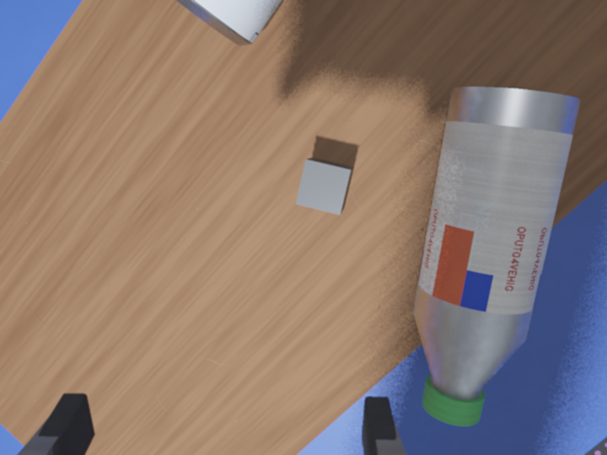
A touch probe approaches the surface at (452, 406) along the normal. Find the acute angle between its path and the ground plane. 80°
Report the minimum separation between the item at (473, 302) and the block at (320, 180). 0.04 m
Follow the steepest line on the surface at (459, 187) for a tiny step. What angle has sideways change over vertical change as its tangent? 45°
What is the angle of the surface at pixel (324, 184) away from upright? 90°
